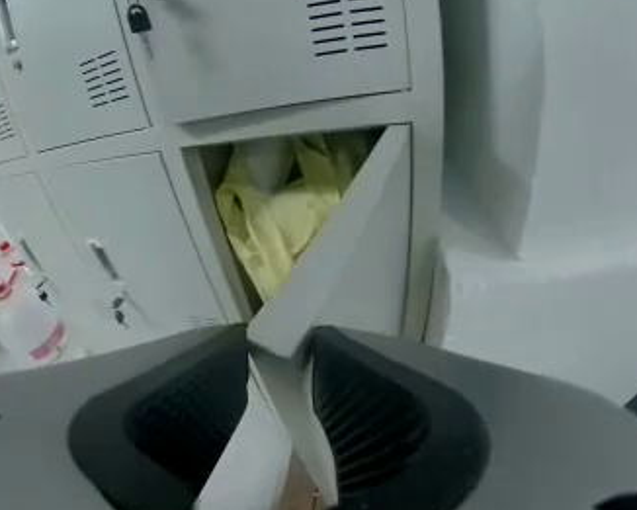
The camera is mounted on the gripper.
**Question:** Please tell me whether the spot at pixel (186, 217) or the spot at pixel (139, 131) is farther from the camera.
**Answer:** the spot at pixel (186, 217)

**Question:** Which one is closer up, the spot at pixel (237, 86) or the spot at pixel (428, 280)?
**Answer:** the spot at pixel (237, 86)

**Question:** 0.7 metres — is the spot at pixel (454, 272) closer than that to the camera? Answer yes or no.
**Answer:** yes

